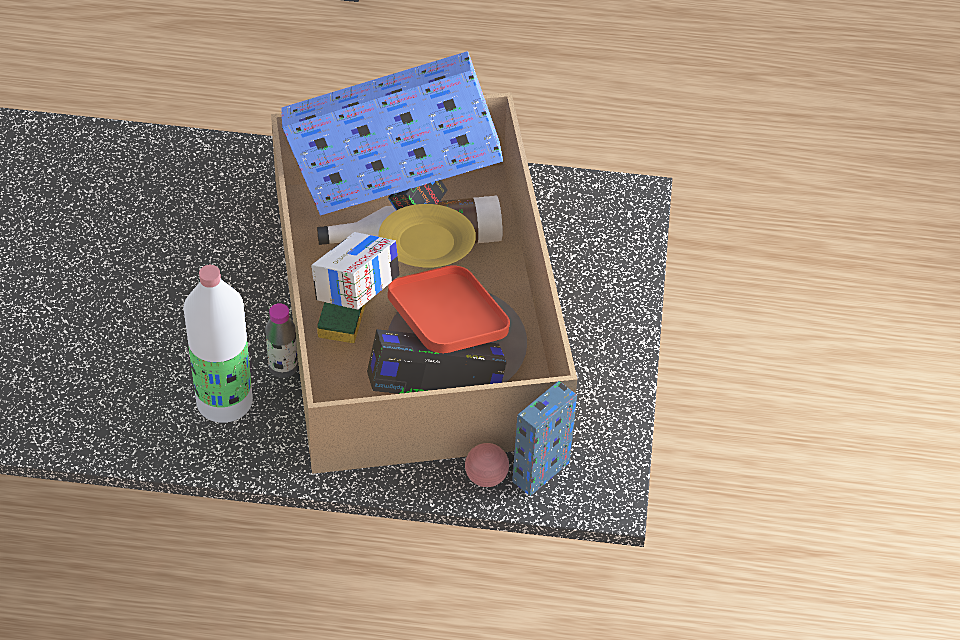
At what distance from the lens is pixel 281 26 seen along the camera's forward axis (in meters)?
4.671

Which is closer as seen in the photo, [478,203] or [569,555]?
[478,203]

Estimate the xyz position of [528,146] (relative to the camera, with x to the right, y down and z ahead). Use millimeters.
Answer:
(107, -382, 4459)

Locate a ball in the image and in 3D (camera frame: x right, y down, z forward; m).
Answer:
[487,465], at (0.011, 0.218, 3.037)

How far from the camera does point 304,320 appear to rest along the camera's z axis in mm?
3271

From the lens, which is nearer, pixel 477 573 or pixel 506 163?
pixel 506 163

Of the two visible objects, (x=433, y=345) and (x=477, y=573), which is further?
(x=477, y=573)

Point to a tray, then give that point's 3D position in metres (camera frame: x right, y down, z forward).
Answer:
[448,309], at (-0.049, -0.016, 3.156)

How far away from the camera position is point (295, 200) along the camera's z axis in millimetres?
3431

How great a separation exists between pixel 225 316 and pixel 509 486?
506 mm

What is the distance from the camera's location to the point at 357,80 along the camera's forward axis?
4.570m

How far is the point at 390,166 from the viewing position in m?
3.232

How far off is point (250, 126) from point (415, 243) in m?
1.355

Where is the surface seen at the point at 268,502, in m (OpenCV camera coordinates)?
(-0.322, 0.277, 3.083)

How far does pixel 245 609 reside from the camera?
3715 mm

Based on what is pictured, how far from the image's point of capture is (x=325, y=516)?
3846 millimetres

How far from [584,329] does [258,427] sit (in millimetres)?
552

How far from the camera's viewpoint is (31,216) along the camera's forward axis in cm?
339.6

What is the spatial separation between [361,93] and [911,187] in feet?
5.509
